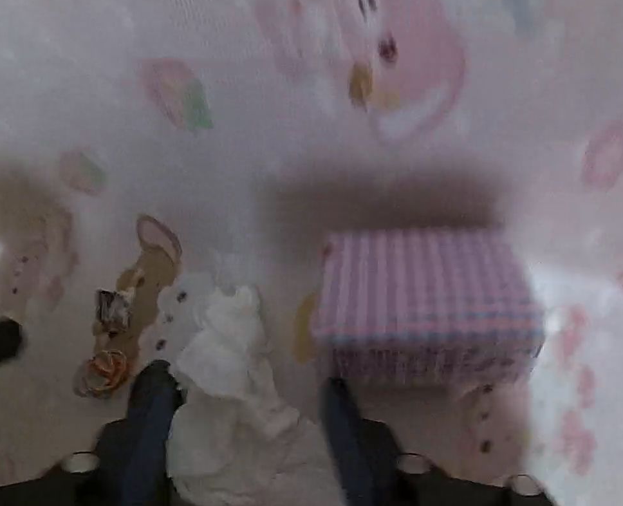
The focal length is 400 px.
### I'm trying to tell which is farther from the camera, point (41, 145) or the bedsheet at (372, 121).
Point (41, 145).

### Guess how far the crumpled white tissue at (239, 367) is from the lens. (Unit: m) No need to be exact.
0.13 metres.

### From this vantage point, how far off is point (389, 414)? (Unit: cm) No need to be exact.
13 centimetres.

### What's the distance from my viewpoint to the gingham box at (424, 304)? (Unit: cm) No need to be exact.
12 centimetres.

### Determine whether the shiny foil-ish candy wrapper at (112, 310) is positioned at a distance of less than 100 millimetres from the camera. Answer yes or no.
No.

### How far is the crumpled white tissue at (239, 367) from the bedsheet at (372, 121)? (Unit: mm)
94 millimetres.

